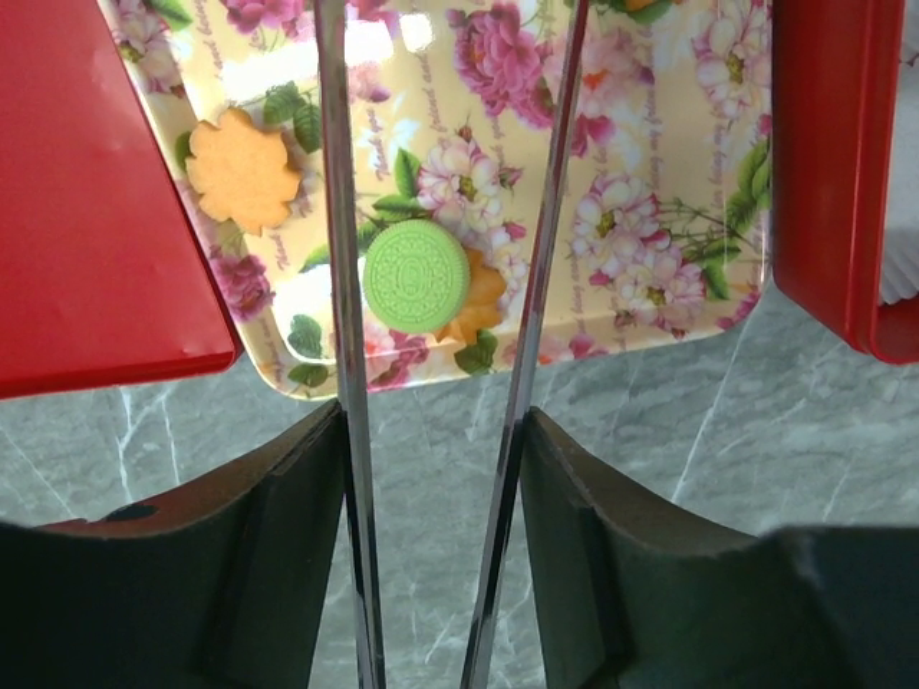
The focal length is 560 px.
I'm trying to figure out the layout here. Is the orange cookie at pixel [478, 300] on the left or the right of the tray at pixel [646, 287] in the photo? Left
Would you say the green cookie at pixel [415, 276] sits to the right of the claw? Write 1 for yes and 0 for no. 0
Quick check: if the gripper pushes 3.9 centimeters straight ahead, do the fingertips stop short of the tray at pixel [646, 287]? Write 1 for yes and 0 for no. 1
